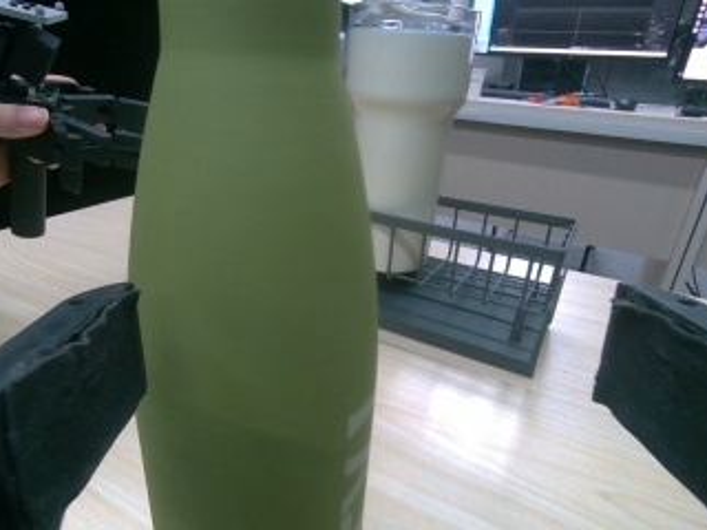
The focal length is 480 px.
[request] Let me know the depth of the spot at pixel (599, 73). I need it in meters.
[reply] 1.914 m
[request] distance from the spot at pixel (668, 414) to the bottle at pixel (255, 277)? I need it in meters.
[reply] 0.074 m
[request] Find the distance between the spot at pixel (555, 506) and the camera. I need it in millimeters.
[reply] 265 mm
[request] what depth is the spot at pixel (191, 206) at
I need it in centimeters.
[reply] 8.9 cm
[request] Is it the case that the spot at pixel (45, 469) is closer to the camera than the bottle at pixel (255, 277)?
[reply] yes
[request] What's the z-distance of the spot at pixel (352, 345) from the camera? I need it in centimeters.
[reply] 11.0 cm
